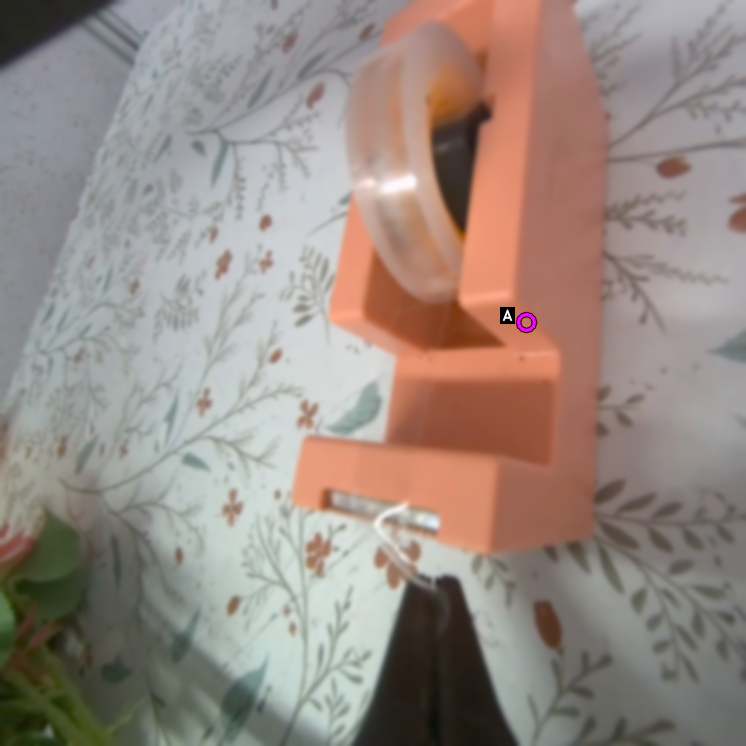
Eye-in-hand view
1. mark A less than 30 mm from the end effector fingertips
No
